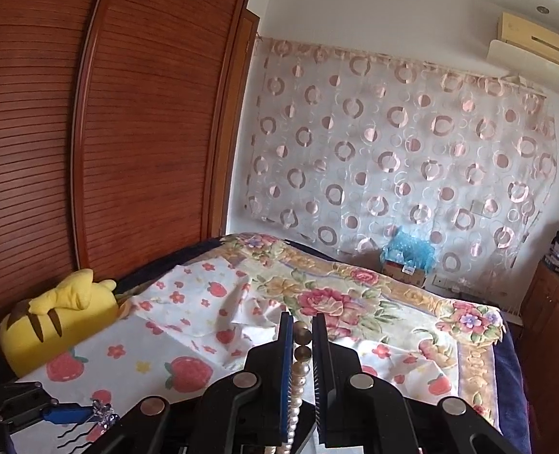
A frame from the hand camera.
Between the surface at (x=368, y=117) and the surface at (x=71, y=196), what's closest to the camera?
surface at (x=71, y=196)
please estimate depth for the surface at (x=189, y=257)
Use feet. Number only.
4.1
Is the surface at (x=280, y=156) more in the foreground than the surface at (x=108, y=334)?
no
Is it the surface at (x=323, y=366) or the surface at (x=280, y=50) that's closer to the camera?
surface at (x=323, y=366)
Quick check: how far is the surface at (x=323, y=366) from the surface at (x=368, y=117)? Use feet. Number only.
6.8
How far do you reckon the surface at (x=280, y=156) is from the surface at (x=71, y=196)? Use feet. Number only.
5.5
